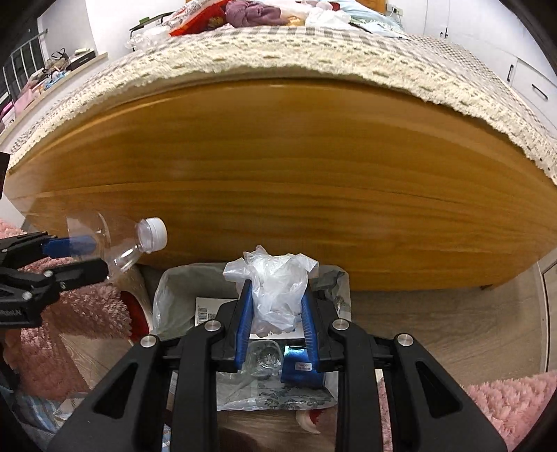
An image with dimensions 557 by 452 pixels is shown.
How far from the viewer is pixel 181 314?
30.0 centimetres

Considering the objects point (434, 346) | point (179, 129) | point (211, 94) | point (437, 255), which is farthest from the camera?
point (434, 346)

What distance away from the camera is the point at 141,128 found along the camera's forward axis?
0.421 ft

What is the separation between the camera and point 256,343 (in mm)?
320

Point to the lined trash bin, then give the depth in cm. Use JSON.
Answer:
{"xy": [171, 296], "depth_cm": 28.3}

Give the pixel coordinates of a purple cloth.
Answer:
(253,12)

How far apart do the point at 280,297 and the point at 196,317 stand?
291 mm

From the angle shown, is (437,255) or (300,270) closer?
(300,270)

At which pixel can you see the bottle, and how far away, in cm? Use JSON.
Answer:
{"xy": [118, 243], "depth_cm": 13.2}

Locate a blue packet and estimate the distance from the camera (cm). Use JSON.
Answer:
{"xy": [300, 364], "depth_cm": 25.2}

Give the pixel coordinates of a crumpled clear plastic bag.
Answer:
(274, 288)

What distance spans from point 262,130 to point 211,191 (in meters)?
0.081

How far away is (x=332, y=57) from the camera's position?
0.292 ft

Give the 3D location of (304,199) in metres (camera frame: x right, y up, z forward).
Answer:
(0.023, 0.026, 0.179)

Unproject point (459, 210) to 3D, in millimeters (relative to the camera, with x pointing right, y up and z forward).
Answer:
(178, 20, 153)

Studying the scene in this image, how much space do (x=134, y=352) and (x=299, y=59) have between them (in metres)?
0.157

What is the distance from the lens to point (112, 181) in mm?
182

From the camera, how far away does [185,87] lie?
0.109 meters

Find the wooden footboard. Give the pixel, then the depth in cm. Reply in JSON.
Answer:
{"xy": [278, 181], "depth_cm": 16.6}

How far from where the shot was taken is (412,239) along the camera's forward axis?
206 millimetres

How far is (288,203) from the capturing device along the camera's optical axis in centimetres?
18.6

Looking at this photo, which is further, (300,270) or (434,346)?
(434,346)

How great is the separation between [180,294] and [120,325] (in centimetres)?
17.4
